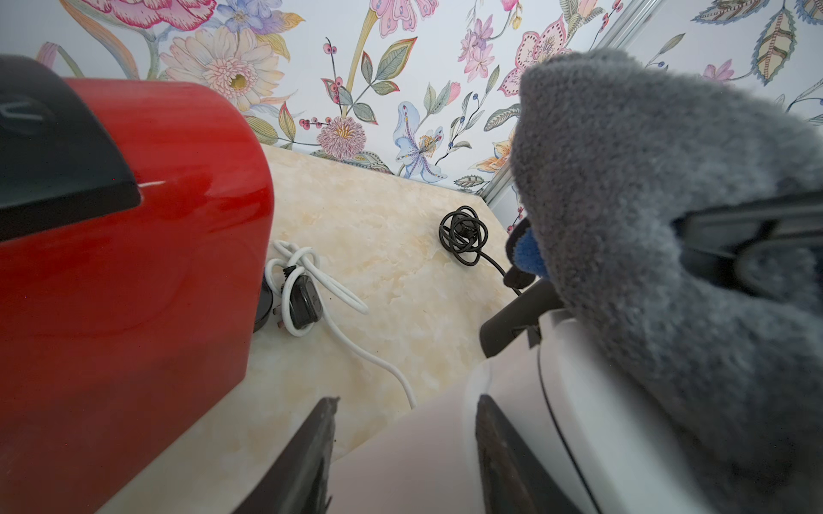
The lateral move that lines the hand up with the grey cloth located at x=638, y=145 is 0.050m right.
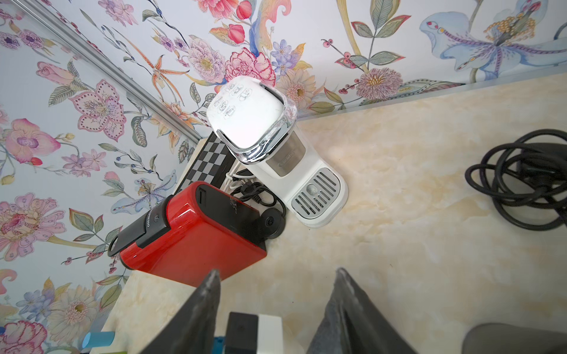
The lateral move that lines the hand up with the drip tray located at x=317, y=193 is 0.078m right.
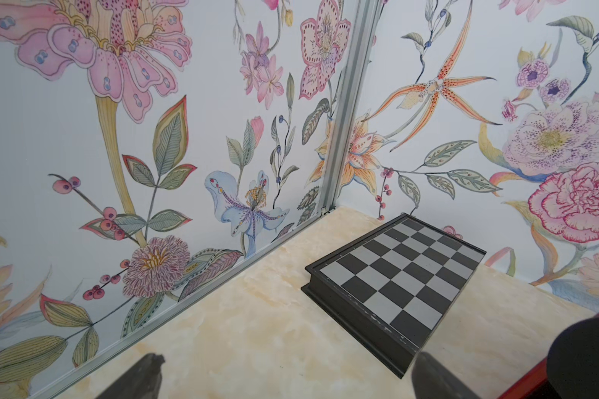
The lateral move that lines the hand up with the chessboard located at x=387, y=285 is 0.134m right.
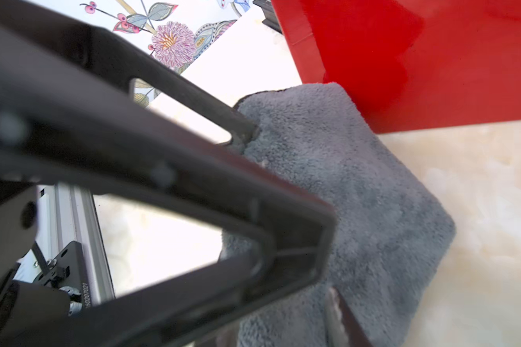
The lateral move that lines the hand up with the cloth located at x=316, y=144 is 0.016m right.
